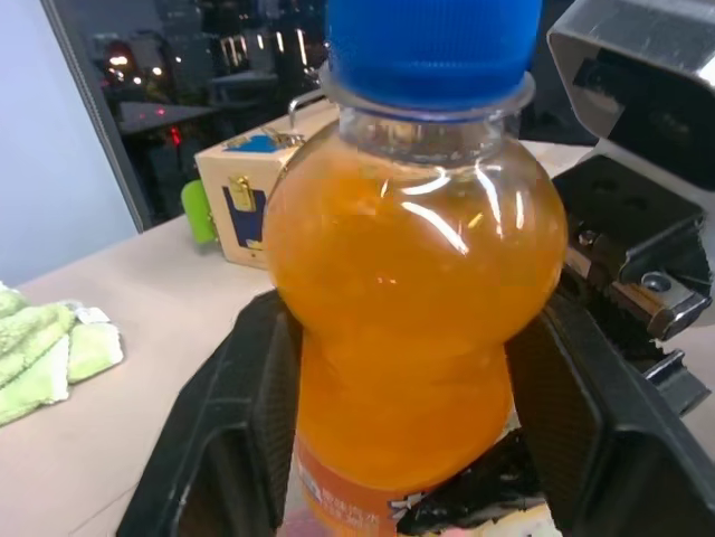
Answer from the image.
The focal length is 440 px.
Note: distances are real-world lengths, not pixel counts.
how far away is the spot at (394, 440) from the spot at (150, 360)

That's roughly 34 centimeters.

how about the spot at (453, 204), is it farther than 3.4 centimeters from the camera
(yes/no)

Yes

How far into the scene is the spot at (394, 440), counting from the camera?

Approximately 9 centimeters.

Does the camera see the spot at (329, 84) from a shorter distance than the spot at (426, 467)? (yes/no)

Yes

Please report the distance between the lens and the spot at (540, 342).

About 8 centimeters.

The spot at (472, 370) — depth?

It's about 8 centimeters away.

